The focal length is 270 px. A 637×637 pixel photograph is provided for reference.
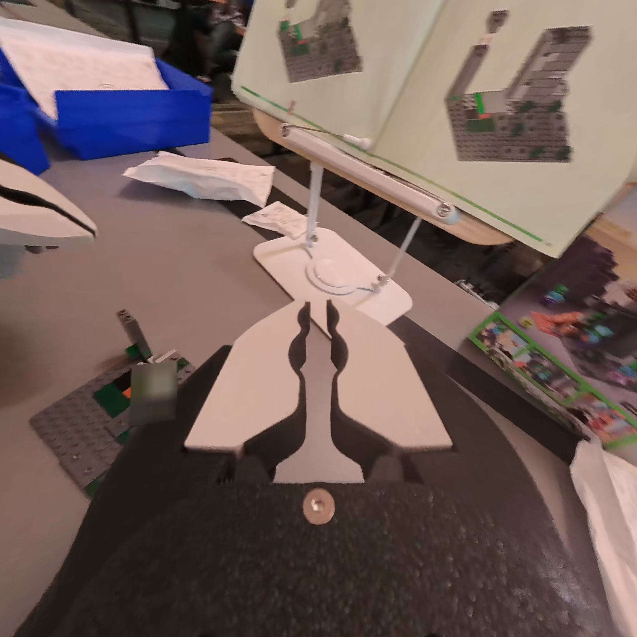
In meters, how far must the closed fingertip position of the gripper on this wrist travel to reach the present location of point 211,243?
0.33

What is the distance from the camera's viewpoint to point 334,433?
77 millimetres

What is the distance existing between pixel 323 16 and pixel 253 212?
27.9 centimetres

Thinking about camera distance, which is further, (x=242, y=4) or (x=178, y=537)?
(x=242, y=4)

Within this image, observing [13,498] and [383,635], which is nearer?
[383,635]

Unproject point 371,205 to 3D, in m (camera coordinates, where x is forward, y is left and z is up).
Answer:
(2.137, -0.426, 0.903)

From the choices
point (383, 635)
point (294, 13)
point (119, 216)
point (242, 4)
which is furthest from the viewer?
point (242, 4)

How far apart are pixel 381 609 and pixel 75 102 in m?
0.66

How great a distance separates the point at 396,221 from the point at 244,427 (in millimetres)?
2241

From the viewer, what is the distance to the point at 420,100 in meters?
0.24

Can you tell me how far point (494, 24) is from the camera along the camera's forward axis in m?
0.20

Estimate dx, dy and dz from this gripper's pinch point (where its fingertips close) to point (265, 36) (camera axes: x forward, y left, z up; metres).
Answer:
(0.141, 0.057, 0.293)

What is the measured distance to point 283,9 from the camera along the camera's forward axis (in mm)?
271

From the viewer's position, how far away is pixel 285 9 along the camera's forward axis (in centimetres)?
27.1

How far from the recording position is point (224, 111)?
9.186 ft

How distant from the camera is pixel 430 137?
238 millimetres

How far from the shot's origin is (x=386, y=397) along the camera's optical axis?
0.08 metres

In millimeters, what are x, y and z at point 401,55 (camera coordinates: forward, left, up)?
(235, -73, 231)

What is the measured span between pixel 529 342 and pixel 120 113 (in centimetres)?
73.5

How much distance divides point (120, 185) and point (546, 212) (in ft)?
1.93

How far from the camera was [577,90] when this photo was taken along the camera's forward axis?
197mm

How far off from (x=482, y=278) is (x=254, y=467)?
2.07m

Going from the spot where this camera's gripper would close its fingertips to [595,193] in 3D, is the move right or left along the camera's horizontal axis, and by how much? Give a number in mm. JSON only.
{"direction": "right", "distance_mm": 219}

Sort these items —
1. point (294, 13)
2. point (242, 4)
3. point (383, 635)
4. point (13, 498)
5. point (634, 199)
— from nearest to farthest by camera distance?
point (383, 635), point (13, 498), point (634, 199), point (294, 13), point (242, 4)

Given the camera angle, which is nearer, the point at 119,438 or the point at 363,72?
the point at 119,438

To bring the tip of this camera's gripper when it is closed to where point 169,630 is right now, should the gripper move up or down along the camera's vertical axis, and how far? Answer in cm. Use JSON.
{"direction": "down", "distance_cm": 5.1}

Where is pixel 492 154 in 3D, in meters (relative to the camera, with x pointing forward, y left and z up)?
(0.223, -0.146, 0.137)
